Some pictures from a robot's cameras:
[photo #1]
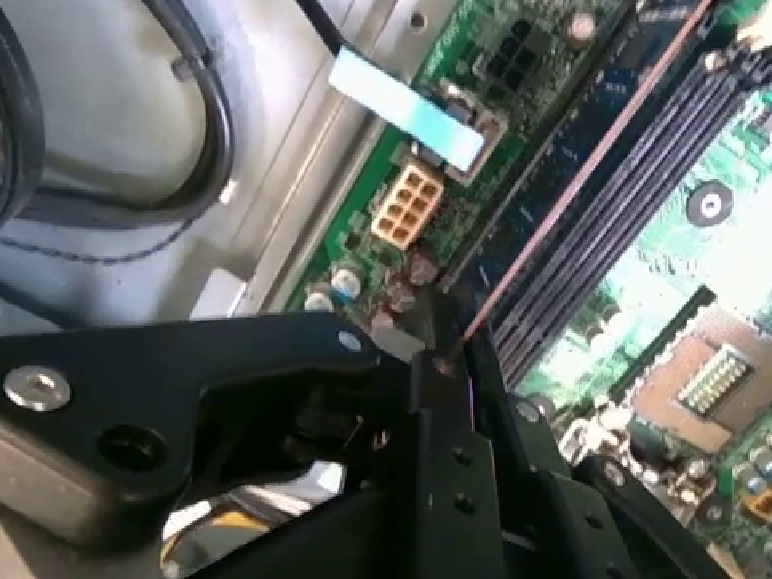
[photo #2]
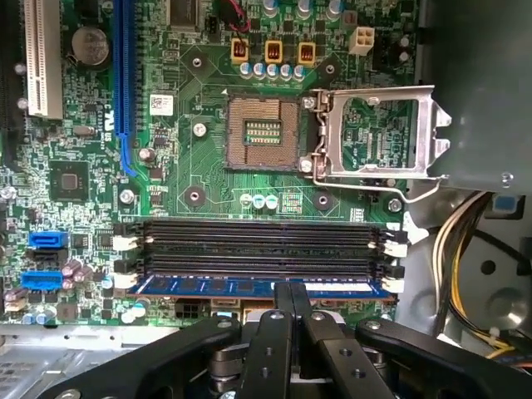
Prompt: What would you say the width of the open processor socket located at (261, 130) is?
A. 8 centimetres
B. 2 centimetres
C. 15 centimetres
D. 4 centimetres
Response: D

